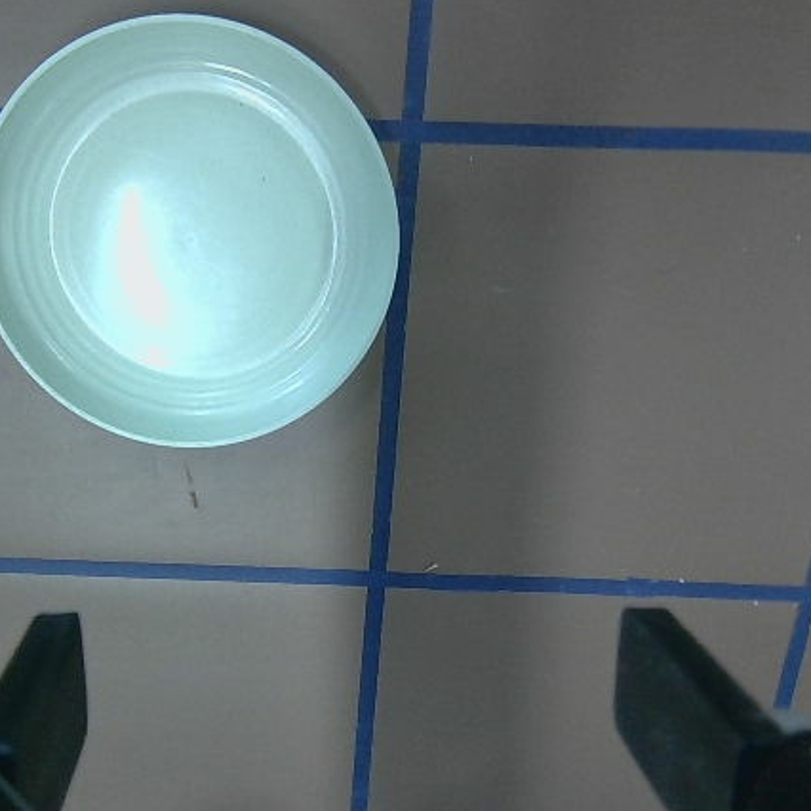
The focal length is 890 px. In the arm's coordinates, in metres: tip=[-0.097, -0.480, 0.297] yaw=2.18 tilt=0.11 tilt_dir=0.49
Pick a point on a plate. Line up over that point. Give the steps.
Plate: at (183, 206)
Going straight down, the gripper lands at: (329, 313)
Gap right in the image ≈ -0.069 m
Gap up in the image ≈ 0.050 m
Image right, in the arm's axes = (cos(yaw), sin(yaw)) = (cos(2.18), sin(2.18)) = (-0.572, 0.820)
Image up, in the arm's axes = (-sin(yaw), cos(yaw)) = (-0.820, -0.572)
Move = gap right · image right + gap up · image up = -0.069 · (-0.572, 0.820) + 0.050 · (-0.820, -0.572) = (-0.002, -0.085) m
New position = tip + move = (-0.097, -0.480) + (-0.002, -0.085) = (-0.099, -0.565) m
Length of the move = √((-0.002)² + (-0.085)²) = 0.085 m
Lined up before the move (within 0.02 m)? 0.085 ≥ 0.02, so no
